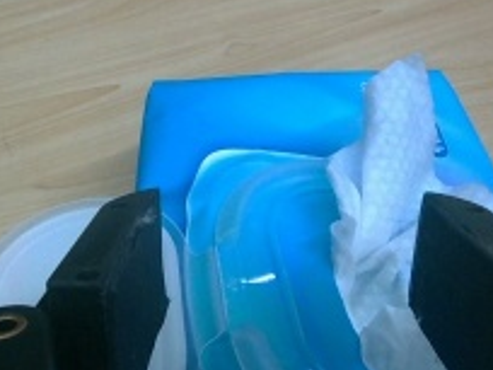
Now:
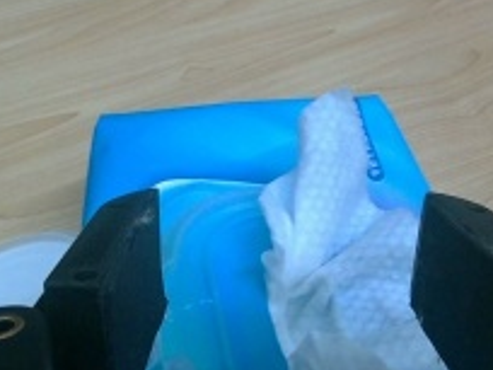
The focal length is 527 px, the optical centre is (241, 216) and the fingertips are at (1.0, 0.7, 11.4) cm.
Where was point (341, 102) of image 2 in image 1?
[413, 70]
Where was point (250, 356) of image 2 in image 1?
[321, 329]
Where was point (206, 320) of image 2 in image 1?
[274, 290]
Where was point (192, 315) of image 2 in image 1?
[259, 285]
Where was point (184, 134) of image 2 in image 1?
[242, 103]
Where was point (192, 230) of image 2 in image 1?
[253, 200]
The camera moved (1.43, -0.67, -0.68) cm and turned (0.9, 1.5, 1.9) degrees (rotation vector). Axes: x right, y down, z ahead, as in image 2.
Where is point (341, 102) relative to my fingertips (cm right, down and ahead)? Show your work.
In image 1: (413, 70)
Lens distortion: small
Without the rotation = (413, 70) rotated by (-0.9, -1.5, -1.9) degrees = (392, 75)
Parallax in x = 392 - 341 = 51 px
Pixels from centre = 392 - 241 = 151 px
Depth = (focal length · move right - pixels from centre · move ahead) / parallax = (527 · 1.43 - 151 · (-0.68)) / 51 = (753.61 - (-102.68)) / 51 = 856.29 / 51 = 16.8 cm
Right of the camera = (x - centre x) · depth / focal length = (341 - 241) · 16.8 / 527 = 3.2 cm
Down from the camera = (y - centre y) · depth / focal length = (102 - 216) · 16.8 / 527 = -3.6 cm
Offset = (right, down, depth) - fingertips = (3.2, -3.6, 16.8) - (1.0, 0.7, 11.4) = (2.2, -4.3, 5.4) cm
Between the fingers? no
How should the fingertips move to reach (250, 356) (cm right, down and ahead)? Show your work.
In image 1: (321, 329)
Lens distortion: small
Without the rotation = (321, 329) rotated by (-0.9, -1.5, -1.9) degrees = (311, 335)
Parallax in x = 311 - 250 = 61 px
Pixels from centre = 311 - 241 = 70 px
Depth = (focal length · move right - pixels from centre · move ahead) / parallax = (527 · 1.43 - 70 · (-0.68)) / 61 = (753.61 - (-47.6)) / 61 = 801.21 / 61 = 13.1 cm
Right of the camera = (x - centre x) · depth / focal length = (250 - 241) · 13.1 / 527 = 0.2 cm
Down from the camera = (y - centre y) · depth / focal length = (356 - 216) · 13.1 / 527 = 3.5 cm
Offset = (right, down, depth) - fingertips = (0.2, 3.5, 13.1) - (1.0, 0.7, 11.4) = (-0.8, 2.8, 1.7) cm
Between the fingers? no
